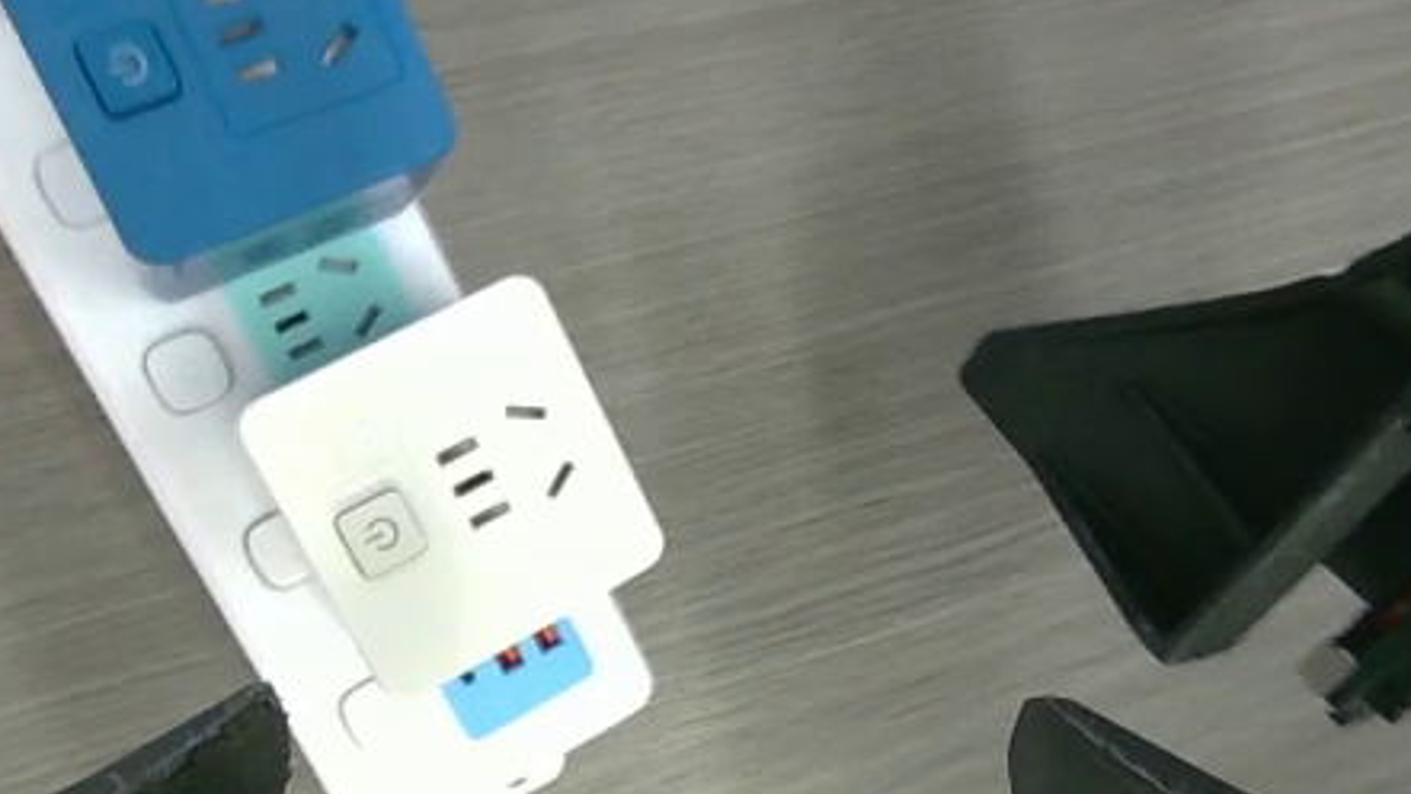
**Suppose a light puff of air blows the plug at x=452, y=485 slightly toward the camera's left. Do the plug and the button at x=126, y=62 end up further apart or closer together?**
closer together

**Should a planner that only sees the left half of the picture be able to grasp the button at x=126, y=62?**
yes

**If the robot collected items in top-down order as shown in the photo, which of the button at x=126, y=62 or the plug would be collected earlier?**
the button

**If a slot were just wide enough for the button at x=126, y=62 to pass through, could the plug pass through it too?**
no

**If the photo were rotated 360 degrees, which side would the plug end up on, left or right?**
left

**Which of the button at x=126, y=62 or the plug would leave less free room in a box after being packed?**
the plug

